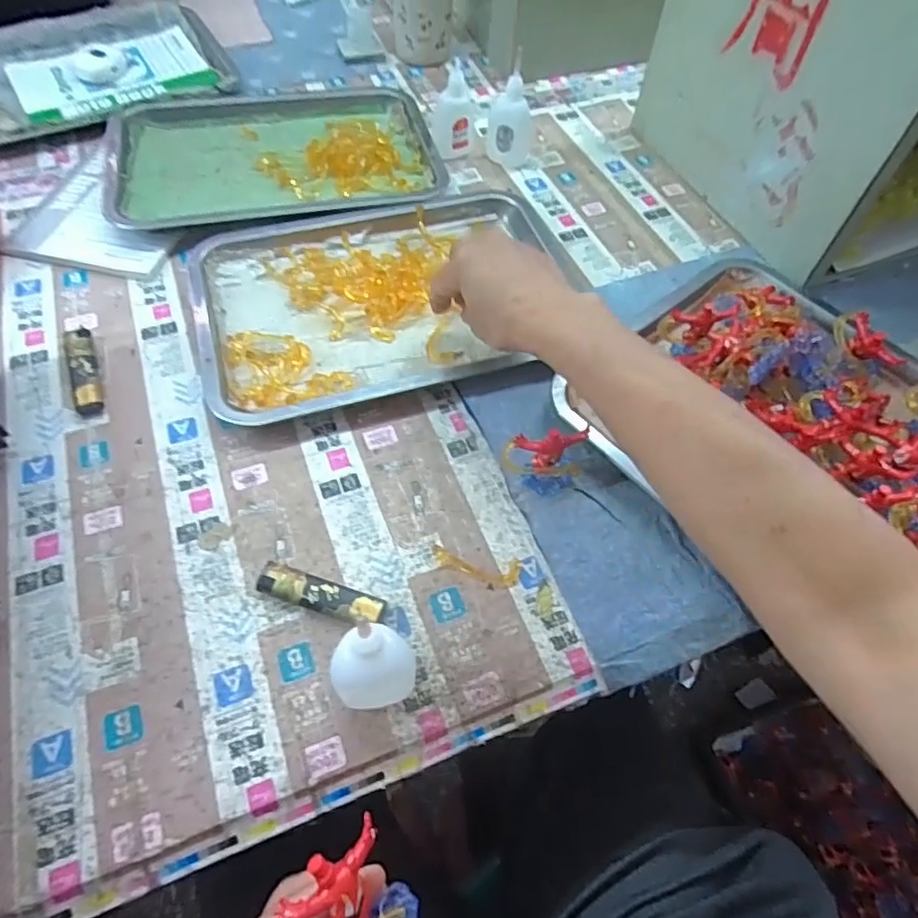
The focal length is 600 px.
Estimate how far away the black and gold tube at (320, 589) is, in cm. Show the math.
Edge pixels: (259, 575), (383, 618)
Real size ≈ 8.2 cm
Size in pixels = √((383 - 259)² + (618 - 575)²) = 131 px
Distance = focal length × real size / size in pixels = 600 × 8.2 / 131 = 37.6 cm
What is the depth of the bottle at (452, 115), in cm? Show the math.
Edge pixels: (455, 58), (457, 158)
Real size ≈ 10.1 cm
Size in pixels = √((457 - 455)² + (158 - 58)²) = 100 px
Distance = focal length × real size / size in pixels = 600 × 10.1 / 100 = 60.6 cm
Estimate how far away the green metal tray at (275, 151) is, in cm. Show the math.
Edge pixels: (106, 176), (431, 137)
Real size ≈ 32.3 cm
Size in pixels = √((431 - 106)² + (176 - 137)²) = 327 px
Distance = focal length × real size / size in pixels = 600 × 32.3 / 327 = 59.3 cm
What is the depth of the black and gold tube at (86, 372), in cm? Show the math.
Edge pixels: (76, 328), (92, 418)
Real size ≈ 6.8 cm
Size in pixels = √((92 - 76)² + (418 - 328)²) = 91 px
Distance = focal length × real size / size in pixels = 600 × 6.8 / 91 = 44.8 cm
